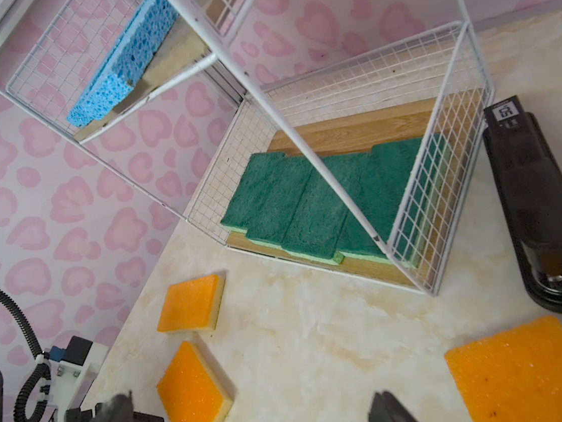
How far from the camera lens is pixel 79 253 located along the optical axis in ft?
2.05

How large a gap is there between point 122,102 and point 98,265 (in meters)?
0.54

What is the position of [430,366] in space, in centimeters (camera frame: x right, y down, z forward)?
(11.0, 10.9, 26.2)

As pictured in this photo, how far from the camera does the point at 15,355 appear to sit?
1.868ft

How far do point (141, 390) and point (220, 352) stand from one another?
0.17 meters

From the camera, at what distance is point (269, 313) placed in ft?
1.28

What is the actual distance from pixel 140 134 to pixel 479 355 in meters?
0.66

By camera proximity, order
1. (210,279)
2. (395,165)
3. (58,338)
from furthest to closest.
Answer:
1. (58,338)
2. (210,279)
3. (395,165)

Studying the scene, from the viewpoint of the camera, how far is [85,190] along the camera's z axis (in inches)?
24.44

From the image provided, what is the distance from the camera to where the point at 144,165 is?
0.69 meters

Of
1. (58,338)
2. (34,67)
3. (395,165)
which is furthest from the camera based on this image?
(58,338)

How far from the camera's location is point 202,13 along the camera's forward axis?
0.423 ft

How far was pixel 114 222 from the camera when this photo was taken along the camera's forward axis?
661 mm

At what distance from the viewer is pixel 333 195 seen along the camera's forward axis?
0.37 meters

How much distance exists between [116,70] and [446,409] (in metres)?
0.29

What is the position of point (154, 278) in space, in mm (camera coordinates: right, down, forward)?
(-237, 119, 609)

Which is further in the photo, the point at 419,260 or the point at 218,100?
the point at 218,100

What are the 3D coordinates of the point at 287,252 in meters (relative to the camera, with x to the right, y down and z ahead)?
(0.005, 0.048, 0.409)

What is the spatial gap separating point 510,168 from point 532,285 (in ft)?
0.24

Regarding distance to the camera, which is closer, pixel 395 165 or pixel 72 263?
pixel 395 165

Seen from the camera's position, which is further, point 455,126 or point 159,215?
point 159,215

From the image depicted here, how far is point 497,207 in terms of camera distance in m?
0.29

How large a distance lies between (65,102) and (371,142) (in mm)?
539
